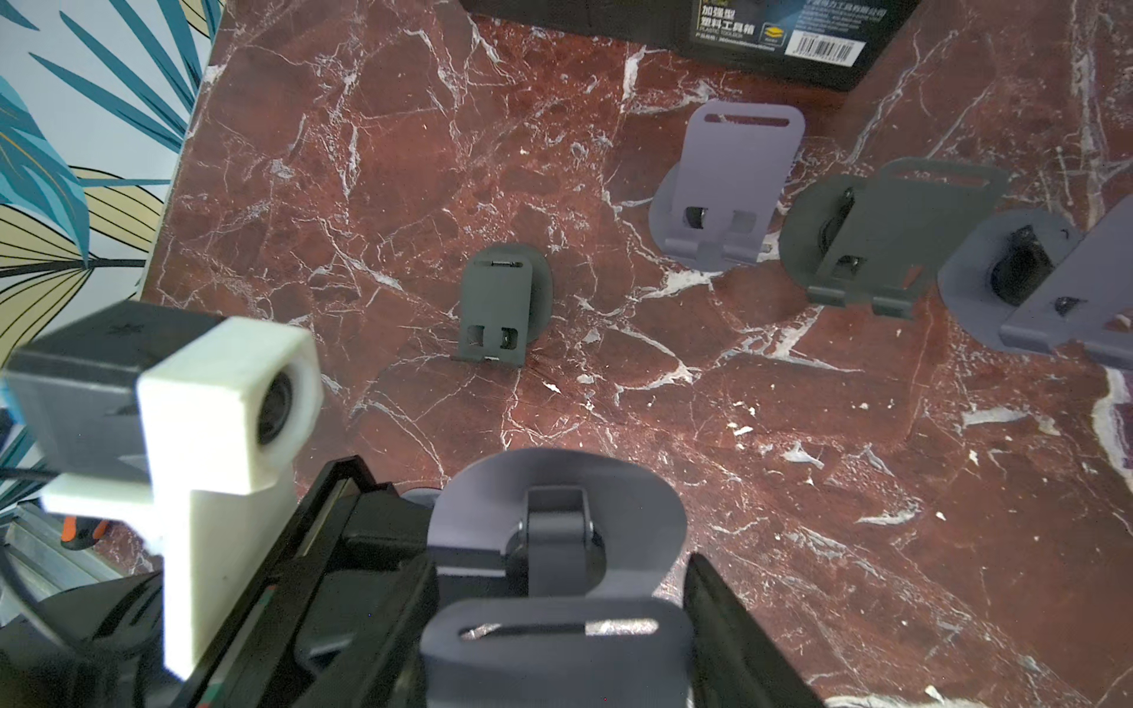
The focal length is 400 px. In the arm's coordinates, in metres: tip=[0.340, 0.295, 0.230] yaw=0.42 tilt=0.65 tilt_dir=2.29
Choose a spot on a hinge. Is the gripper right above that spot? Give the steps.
Hinge: pixel (554, 528)
Spot straight below the gripper: (559, 576)
Offset right in the picture ≈ -0.005 m
Offset up in the picture ≈ 0.007 m
Picture right, in the arm's axes = (cos(yaw), sin(yaw)) = (cos(0.42), sin(0.42)) = (0.913, 0.408)
Picture up, in the arm's axes = (-sin(yaw), cos(yaw)) = (-0.408, 0.913)
Move = offset right * picture right + offset up * picture up = -0.005 * (0.913, 0.408) + 0.007 * (-0.408, 0.913) = (-0.007, 0.004) m
Target = tip + move = (0.340, 0.295) + (-0.007, 0.004) = (0.333, 0.299) m
Length of the move = sqrt((-0.007)^2 + 0.004^2) = 0.008 m
Lined up (within 0.02 m)? 0.008 < 0.02, so yes
